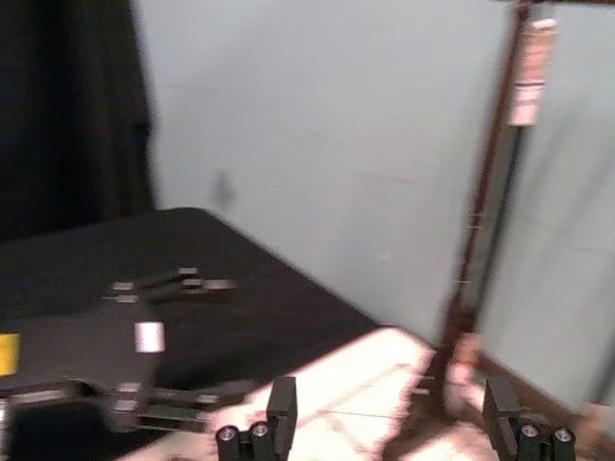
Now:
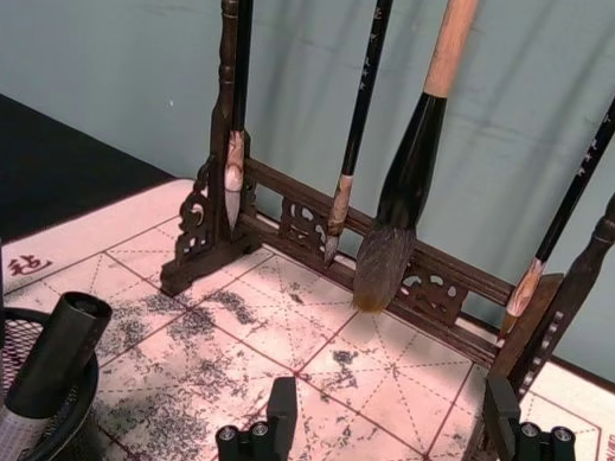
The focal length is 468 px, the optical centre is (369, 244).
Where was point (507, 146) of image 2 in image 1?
out of view
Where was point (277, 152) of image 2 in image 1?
[491, 317]
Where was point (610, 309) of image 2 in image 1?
out of view
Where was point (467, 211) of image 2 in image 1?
out of view
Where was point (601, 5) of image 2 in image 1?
out of view
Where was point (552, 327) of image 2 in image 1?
out of view
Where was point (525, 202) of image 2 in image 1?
out of view
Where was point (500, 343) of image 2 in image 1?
out of view
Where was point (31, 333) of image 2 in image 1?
out of view
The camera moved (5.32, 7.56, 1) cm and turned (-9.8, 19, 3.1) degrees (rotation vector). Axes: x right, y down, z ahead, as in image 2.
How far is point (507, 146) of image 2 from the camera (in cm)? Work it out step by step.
In image 1: out of view, so can't triangulate
Depth ≈ 34.8 cm
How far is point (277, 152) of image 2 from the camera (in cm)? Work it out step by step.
In image 1: (491, 317)
Lens distortion: small
Without the rotation = (491, 317) rotated by (9.8, -19, -3.1) degrees = (334, 232)
Shift in y = 232 - 152 = 80 px
Pixels from centre = 232 - 244 = -12 px
Depth = (focal length * move down - pixels from centre * move ahead) / shift = (468 * 7.56 - (-12) * 1) / 80 = (3538.08 - (-12)) / 80 = 3550.08 / 80 = 44.4 cm
